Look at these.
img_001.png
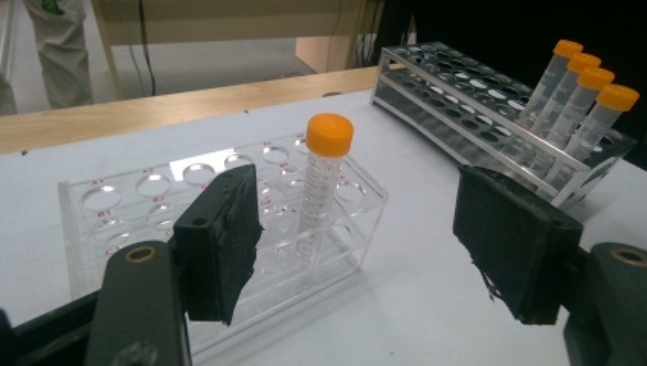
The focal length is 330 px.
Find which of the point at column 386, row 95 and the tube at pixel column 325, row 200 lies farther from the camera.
The point at column 386, row 95 is deeper.
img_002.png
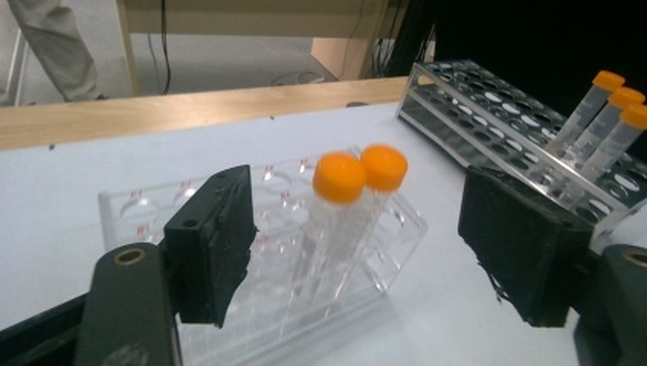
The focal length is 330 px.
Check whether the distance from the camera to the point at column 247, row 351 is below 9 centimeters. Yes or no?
No
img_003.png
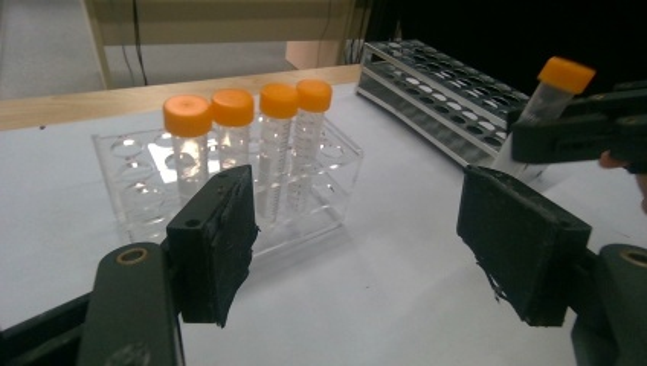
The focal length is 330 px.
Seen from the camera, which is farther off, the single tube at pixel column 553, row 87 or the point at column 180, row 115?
That would be the single tube at pixel column 553, row 87.
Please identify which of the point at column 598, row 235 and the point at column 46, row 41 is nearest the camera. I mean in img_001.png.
Should be the point at column 598, row 235.
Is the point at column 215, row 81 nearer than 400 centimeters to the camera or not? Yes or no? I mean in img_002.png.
Yes
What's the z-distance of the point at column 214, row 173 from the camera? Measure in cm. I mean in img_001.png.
The camera is 18.9 centimeters from the point at column 214, row 173.
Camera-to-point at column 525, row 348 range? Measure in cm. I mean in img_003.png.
The depth is 21.9 centimeters.
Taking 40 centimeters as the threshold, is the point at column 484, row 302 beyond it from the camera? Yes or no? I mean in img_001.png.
No
